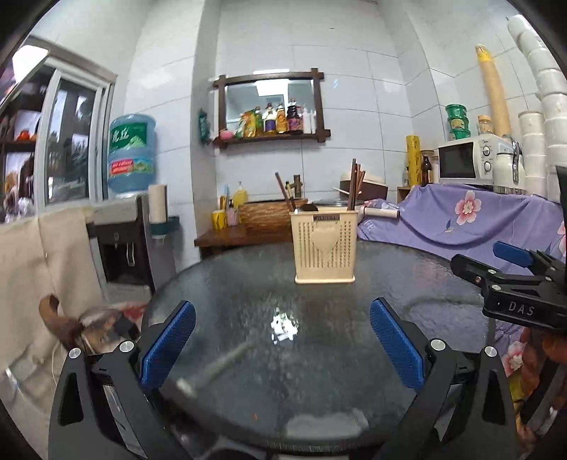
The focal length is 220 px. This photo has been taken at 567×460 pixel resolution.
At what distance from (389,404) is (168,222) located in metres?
0.998

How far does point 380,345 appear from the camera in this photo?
251 millimetres

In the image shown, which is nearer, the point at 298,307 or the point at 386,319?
the point at 386,319

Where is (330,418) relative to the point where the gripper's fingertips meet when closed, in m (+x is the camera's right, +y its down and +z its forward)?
(0.046, 0.141, 0.022)

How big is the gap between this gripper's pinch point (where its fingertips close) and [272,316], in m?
0.247

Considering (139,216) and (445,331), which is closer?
(445,331)

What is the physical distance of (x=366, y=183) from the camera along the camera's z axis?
3.852ft

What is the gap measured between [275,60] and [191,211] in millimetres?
1260

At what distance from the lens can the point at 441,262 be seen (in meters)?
0.501

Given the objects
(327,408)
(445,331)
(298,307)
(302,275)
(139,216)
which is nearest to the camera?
(327,408)

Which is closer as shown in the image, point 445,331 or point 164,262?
point 445,331

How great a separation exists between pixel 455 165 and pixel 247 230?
1220mm

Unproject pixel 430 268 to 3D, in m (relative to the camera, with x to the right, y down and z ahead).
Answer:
(0.393, 0.082, 0.481)

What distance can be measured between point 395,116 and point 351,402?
68.99 inches

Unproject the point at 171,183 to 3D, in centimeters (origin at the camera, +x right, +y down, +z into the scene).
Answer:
(-59.3, -29.1, 102.2)

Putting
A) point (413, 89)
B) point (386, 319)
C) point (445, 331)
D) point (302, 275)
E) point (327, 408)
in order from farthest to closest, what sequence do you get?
point (413, 89) > point (302, 275) > point (445, 331) > point (327, 408) > point (386, 319)

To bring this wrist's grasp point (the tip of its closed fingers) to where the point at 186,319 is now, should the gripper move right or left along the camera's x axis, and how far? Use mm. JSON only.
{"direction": "left", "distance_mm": 51}

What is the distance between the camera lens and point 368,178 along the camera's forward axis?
3.962ft

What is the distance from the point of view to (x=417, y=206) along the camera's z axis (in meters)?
1.066

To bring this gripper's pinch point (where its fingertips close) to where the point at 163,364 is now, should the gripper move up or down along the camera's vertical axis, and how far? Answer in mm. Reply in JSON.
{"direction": "down", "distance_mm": 21}

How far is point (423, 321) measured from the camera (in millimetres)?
283

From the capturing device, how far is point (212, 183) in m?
1.333

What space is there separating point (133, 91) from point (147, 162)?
635 millimetres

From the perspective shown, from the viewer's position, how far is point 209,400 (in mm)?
179

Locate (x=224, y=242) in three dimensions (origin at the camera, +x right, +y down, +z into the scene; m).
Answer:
(-0.285, 0.025, 1.022)

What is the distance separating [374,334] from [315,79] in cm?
157.1

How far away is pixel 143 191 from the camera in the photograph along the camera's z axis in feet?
2.871
